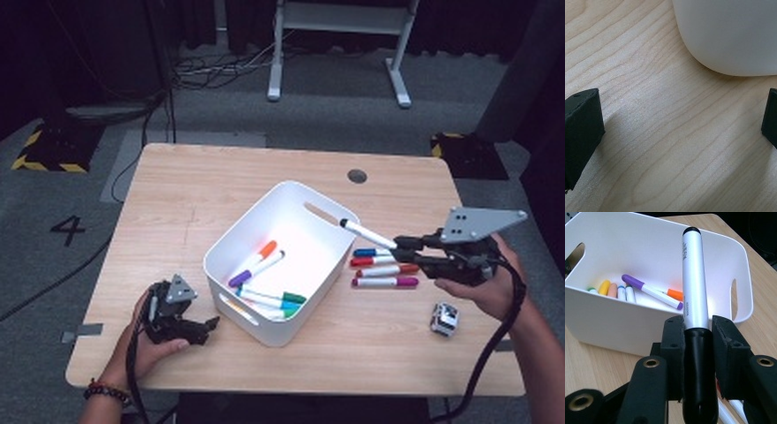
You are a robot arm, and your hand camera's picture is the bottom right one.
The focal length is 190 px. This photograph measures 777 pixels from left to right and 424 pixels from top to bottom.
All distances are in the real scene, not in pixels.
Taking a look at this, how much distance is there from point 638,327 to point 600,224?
200 mm

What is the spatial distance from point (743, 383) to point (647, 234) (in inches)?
12.46

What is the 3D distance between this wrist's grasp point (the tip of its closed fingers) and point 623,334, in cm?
17.1

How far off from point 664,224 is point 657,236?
0.025 metres

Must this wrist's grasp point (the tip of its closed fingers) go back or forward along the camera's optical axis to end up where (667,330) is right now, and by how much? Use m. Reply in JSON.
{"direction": "back", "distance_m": 0.019}

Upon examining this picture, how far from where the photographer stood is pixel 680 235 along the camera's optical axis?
324 mm

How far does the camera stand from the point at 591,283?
1.186ft

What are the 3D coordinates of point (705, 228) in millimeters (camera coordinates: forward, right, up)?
(611, 113, 289)

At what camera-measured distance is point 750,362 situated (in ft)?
0.222

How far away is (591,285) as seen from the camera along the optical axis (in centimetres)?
36.2

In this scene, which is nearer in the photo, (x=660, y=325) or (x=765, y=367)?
(x=765, y=367)

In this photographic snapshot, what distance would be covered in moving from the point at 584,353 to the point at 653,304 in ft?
0.511

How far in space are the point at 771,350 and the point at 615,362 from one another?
29.3 cm

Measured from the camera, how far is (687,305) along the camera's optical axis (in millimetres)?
128

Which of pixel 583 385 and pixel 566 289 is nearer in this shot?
pixel 566 289

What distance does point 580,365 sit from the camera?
0.304 metres

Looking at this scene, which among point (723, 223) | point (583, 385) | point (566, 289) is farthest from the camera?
point (723, 223)

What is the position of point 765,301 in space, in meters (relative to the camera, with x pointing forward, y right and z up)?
(0.449, 0.229, 0.039)

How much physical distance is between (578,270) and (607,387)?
18.7 cm

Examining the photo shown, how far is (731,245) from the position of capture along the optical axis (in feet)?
1.003

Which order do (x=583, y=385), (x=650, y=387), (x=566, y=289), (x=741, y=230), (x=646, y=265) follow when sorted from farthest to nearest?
(x=741, y=230)
(x=646, y=265)
(x=583, y=385)
(x=566, y=289)
(x=650, y=387)

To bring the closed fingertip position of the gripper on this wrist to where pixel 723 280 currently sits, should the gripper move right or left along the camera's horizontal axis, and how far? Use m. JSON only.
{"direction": "right", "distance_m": 0.081}

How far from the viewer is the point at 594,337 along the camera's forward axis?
290 mm

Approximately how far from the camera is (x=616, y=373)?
11.98 inches

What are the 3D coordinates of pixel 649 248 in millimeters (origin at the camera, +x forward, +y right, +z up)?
(354, -39, 127)

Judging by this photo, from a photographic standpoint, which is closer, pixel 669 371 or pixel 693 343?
pixel 669 371

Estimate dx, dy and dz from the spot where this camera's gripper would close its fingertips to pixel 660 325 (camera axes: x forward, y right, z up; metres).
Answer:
(0.115, -0.026, -0.002)
